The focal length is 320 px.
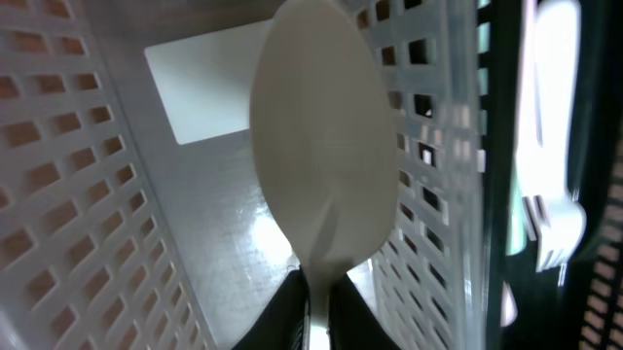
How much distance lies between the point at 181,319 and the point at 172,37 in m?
0.13

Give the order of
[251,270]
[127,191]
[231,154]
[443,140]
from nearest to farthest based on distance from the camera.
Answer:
[443,140]
[127,191]
[231,154]
[251,270]

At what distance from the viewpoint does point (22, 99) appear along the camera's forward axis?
93 mm

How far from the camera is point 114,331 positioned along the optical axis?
11.1cm

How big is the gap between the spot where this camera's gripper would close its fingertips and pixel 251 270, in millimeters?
94

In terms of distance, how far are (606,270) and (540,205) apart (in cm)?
5.9

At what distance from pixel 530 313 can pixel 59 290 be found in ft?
0.86

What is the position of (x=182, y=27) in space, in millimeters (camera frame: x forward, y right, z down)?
(137, -57, -65)

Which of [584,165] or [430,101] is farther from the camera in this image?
[584,165]

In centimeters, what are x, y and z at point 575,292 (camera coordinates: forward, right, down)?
(20.8, 17.4, 7.7)

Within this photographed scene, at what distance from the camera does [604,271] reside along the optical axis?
0.620 feet

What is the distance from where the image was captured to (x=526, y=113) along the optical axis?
16.3cm

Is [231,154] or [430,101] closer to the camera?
[430,101]

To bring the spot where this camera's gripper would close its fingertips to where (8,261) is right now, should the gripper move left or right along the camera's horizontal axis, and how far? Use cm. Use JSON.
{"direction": "left", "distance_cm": 7.8}

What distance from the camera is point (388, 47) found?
0.10m

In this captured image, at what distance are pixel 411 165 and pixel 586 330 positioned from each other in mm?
208

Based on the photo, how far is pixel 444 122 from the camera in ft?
0.27

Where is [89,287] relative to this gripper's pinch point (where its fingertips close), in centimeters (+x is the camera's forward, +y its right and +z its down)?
(0.9, -7.4, 0.4)

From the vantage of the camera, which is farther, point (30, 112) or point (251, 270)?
point (251, 270)

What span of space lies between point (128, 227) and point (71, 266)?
0.03 m

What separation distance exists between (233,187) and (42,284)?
86 mm

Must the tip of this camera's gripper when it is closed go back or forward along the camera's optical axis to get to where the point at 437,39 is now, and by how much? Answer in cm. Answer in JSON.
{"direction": "back", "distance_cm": 2.0}

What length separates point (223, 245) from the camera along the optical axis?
0.17 meters

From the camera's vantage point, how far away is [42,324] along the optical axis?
8.7cm

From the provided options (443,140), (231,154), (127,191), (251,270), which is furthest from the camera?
(251,270)

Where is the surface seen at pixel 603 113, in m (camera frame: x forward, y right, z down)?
(0.161, 0.149, -0.032)

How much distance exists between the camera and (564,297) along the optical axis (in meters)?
0.21
